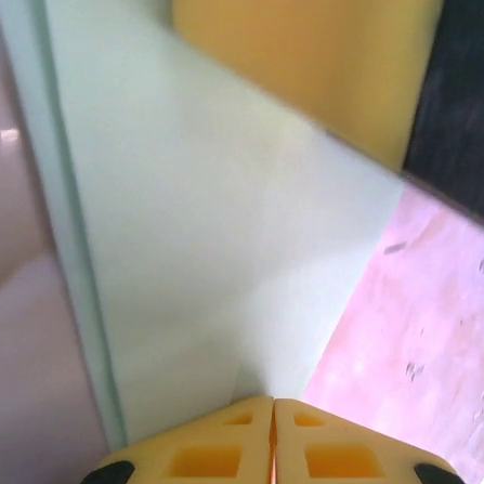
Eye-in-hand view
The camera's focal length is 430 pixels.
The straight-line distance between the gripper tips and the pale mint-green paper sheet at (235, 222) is 0.05 meters.
